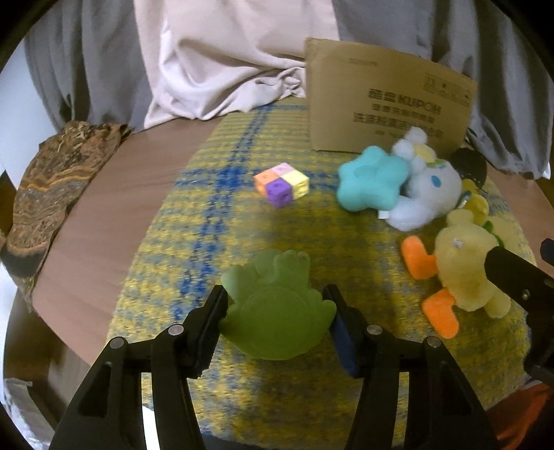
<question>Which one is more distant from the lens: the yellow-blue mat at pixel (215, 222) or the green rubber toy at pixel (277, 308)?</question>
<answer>The yellow-blue mat.</answer>
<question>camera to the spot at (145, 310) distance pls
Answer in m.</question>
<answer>Approximately 0.148 metres.</answer>
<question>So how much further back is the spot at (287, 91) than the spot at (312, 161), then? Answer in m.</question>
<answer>Approximately 0.188 metres.</answer>
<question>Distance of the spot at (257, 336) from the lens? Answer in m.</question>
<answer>Approximately 0.093 metres.</answer>
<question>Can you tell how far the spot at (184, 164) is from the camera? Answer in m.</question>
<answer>Approximately 0.288 metres.</answer>
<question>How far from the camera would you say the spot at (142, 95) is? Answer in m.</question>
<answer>Approximately 0.438 metres.</answer>
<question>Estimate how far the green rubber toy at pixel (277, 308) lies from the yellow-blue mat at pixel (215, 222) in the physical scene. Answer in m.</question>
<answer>Approximately 0.134 metres.</answer>
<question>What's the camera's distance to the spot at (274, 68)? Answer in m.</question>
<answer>Approximately 0.388 metres.</answer>
